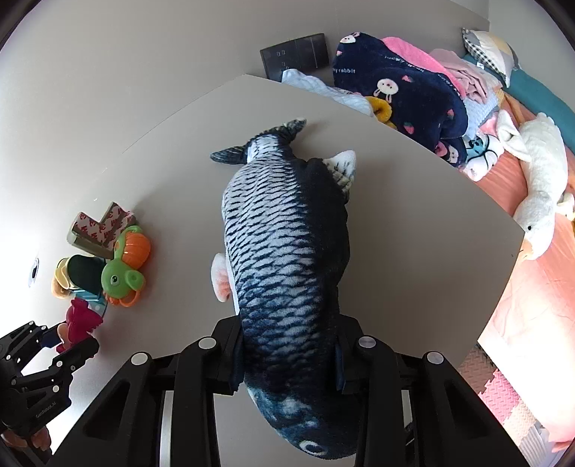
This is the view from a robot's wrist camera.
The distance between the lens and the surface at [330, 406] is 7.0 centimeters.
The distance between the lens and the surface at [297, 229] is 9.9 centimeters.
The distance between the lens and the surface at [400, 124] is 32.8 centimeters.
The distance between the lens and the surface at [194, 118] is 30.1 centimeters.
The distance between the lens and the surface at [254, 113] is 27.0 centimeters.
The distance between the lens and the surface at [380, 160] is 19.2 centimeters.
